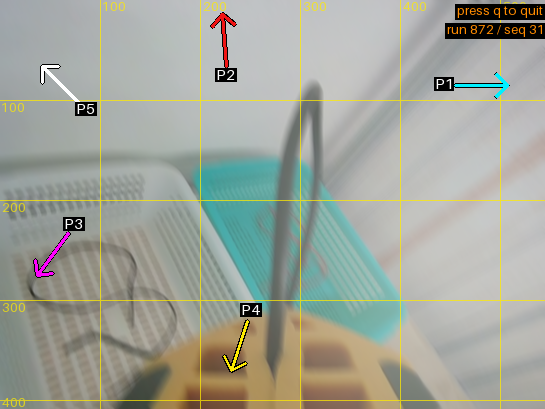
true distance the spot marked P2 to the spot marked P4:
443 millimeters
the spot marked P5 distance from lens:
364 millimeters
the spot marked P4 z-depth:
73 millimeters
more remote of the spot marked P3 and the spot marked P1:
The spot marked P1
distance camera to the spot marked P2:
418 millimeters
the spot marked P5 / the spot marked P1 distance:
704 millimeters
